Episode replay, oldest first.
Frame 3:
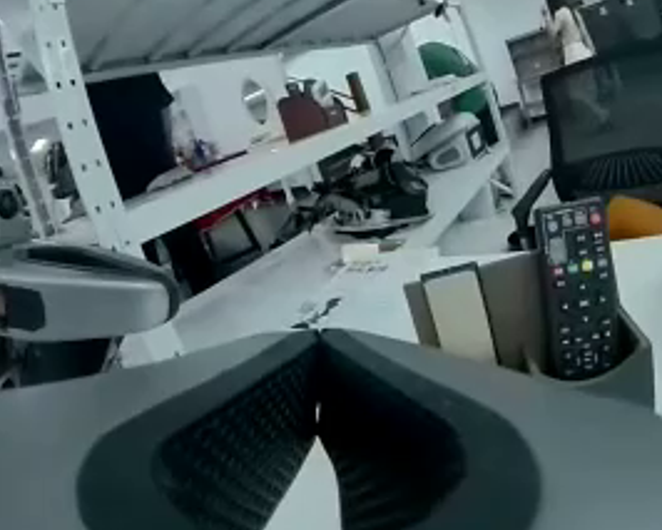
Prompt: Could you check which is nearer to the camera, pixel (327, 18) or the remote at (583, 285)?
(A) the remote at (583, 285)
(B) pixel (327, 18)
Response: A

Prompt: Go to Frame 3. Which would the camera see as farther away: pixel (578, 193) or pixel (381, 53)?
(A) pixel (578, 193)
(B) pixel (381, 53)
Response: B

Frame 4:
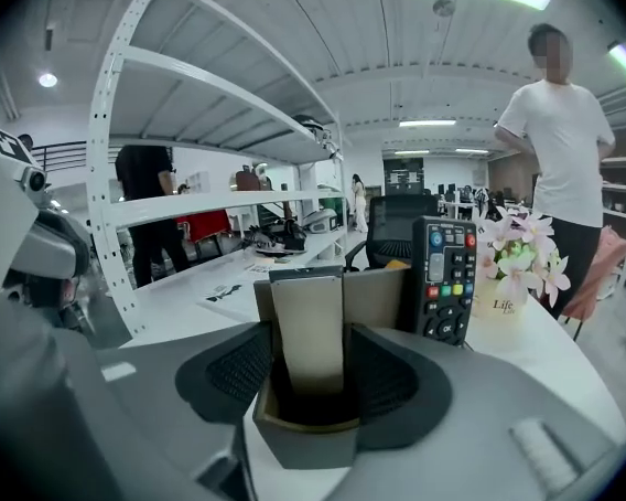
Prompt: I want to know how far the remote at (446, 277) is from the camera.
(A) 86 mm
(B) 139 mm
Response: A

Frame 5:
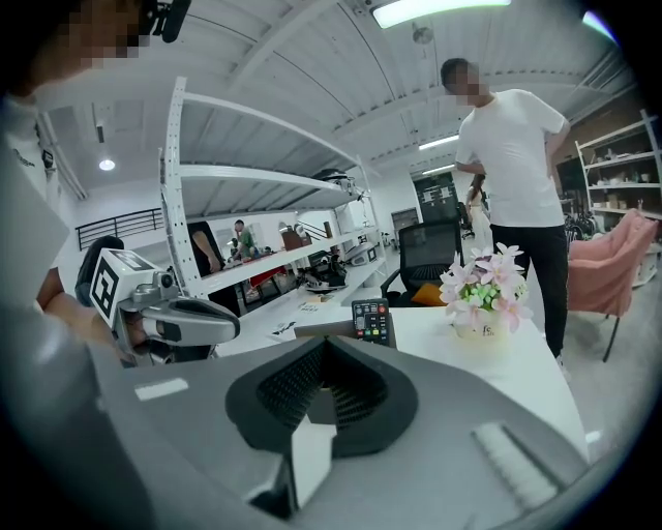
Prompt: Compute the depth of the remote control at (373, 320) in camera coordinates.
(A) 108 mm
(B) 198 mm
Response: B

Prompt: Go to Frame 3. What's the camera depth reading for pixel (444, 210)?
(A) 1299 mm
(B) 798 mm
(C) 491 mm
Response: A

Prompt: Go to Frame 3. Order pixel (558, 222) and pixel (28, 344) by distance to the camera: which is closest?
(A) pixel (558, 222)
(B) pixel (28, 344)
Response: B

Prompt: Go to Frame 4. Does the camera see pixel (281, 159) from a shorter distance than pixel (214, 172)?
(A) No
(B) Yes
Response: B

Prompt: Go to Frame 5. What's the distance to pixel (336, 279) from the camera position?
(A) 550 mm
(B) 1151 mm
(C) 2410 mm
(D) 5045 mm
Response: B

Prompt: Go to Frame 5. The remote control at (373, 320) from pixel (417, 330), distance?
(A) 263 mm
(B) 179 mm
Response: A

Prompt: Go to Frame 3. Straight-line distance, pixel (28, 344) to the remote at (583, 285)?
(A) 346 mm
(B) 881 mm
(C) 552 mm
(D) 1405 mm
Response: A

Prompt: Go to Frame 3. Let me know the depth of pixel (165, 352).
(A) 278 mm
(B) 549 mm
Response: B

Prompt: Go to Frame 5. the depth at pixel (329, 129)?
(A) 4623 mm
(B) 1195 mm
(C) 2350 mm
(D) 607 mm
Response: C

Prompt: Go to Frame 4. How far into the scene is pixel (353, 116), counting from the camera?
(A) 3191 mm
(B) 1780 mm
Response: A

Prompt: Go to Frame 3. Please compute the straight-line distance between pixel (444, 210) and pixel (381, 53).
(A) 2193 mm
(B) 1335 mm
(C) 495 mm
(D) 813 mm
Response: B

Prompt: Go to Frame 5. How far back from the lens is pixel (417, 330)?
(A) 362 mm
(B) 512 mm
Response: A

